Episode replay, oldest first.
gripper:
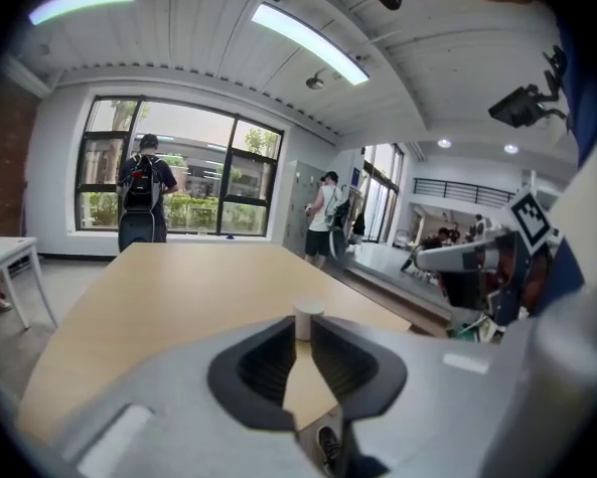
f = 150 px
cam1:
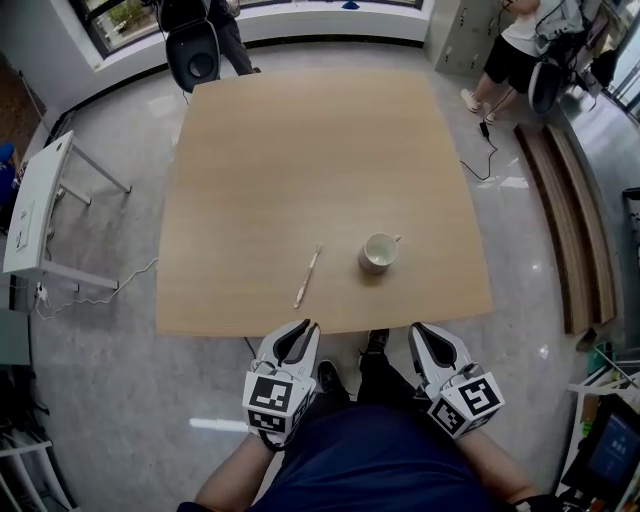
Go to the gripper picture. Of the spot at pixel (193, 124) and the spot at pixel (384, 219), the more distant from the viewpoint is the spot at pixel (384, 219).
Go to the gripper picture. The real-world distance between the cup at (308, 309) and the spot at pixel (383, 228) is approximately 609 centimetres.
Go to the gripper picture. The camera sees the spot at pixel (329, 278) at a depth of 71 centimetres.
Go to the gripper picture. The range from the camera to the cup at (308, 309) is 31 centimetres.
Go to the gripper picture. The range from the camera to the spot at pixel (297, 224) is 245 centimetres.
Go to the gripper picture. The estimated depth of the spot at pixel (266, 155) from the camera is 252 centimetres.
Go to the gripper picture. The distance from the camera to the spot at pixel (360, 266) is 253 centimetres.
